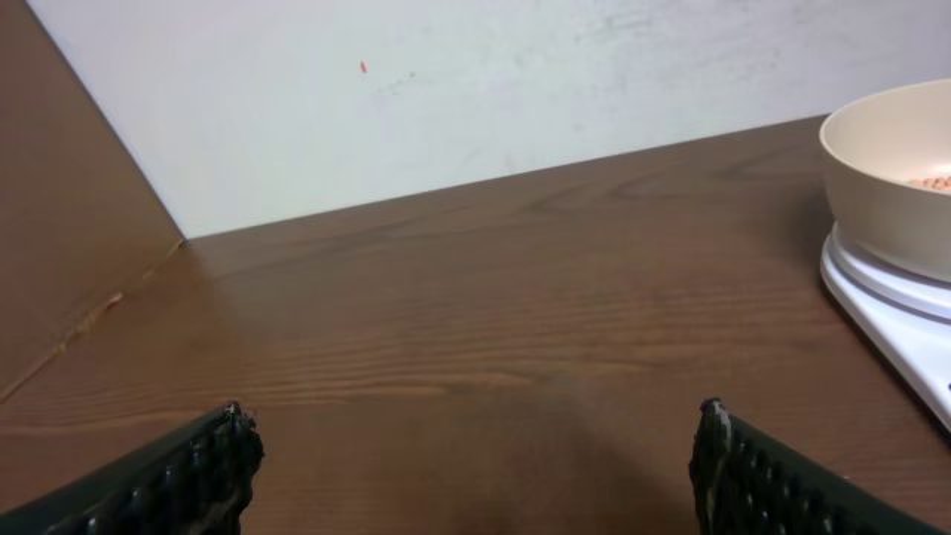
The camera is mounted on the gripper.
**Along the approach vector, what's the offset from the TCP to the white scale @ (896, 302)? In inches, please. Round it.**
6

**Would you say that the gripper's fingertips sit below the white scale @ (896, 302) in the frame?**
yes

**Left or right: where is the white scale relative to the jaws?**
right

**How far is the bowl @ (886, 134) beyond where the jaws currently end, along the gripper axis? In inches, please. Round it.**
10

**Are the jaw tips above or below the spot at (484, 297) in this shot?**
below

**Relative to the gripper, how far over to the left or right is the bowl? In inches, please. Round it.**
right 11

